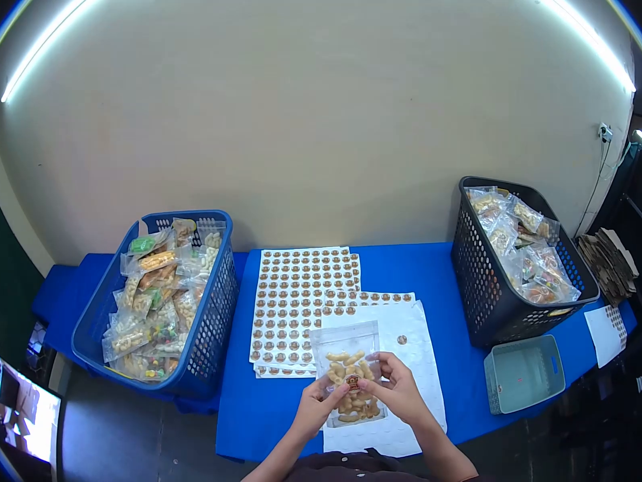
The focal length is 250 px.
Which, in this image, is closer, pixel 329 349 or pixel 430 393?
pixel 329 349

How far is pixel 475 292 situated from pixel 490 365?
242 millimetres

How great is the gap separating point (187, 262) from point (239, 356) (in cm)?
32.9

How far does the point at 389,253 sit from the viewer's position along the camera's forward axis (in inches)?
38.97

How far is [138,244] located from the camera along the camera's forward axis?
0.667m

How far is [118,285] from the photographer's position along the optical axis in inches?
23.85

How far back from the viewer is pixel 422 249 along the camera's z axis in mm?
993

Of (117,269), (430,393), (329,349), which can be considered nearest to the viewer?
(329,349)

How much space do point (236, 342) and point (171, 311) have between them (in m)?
0.224

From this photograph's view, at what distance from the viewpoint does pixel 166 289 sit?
0.625 meters

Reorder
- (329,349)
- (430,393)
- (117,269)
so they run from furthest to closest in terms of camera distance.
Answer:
1. (117,269)
2. (430,393)
3. (329,349)

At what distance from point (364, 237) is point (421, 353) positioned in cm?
49.5

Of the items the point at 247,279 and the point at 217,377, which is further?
the point at 247,279

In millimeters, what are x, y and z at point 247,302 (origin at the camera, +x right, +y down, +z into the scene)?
(-254, 210, 805)

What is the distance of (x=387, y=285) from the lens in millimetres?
866

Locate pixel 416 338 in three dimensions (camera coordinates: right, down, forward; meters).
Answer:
(0.309, 0.314, 0.710)

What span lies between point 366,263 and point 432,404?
0.579 metres

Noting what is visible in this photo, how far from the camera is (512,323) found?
1.609 feet

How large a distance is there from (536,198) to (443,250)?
494 millimetres

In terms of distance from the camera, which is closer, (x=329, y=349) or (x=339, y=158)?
(x=329, y=349)

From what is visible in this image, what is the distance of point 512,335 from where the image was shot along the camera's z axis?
53.8 centimetres

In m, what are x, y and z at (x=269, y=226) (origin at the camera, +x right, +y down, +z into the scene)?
(-0.192, -0.053, 0.916)

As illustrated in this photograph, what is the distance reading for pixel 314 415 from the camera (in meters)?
0.297
